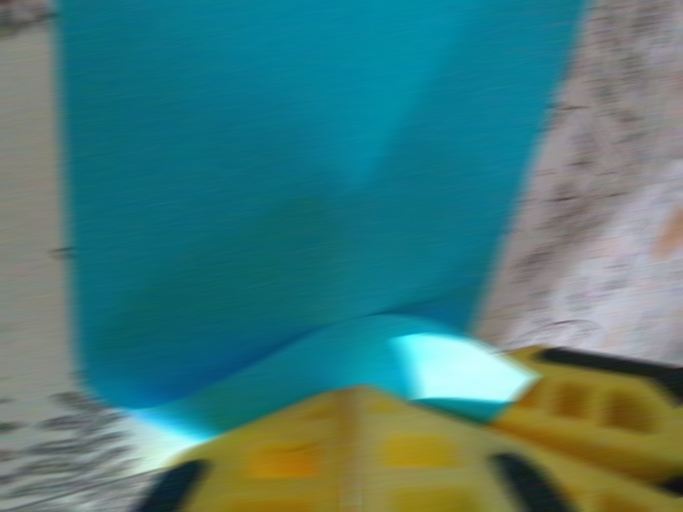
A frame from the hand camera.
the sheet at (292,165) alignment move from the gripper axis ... 10 millimetres to the left, 52 millimetres up.
